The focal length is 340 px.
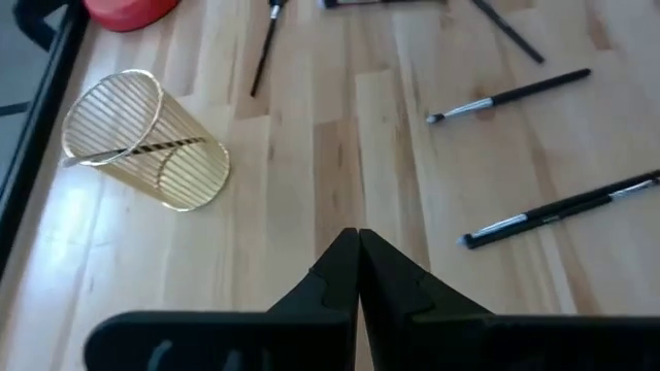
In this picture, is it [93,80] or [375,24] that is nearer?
[375,24]

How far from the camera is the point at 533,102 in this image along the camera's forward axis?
10.87 inches

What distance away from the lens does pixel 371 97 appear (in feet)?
1.027

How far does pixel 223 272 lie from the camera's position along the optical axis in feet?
0.913

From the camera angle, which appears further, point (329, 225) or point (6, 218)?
point (6, 218)

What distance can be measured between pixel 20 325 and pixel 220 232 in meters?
0.204

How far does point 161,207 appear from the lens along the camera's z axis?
1.039ft

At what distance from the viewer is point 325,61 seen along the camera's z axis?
343 millimetres

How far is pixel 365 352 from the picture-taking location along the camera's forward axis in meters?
0.233

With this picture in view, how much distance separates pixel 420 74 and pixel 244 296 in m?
0.249

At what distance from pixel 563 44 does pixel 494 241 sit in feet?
0.631

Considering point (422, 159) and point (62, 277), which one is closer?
point (422, 159)

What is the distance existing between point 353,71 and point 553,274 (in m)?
0.241

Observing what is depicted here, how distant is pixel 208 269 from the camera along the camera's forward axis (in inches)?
11.11

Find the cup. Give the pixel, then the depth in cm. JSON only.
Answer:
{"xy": [145, 154], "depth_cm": 23.0}

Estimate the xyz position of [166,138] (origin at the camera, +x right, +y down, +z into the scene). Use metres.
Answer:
(-0.119, -0.036, 0.238)

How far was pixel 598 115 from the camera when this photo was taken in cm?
26.0

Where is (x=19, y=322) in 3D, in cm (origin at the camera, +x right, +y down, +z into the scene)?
(-28.6, 12.2, 30.2)
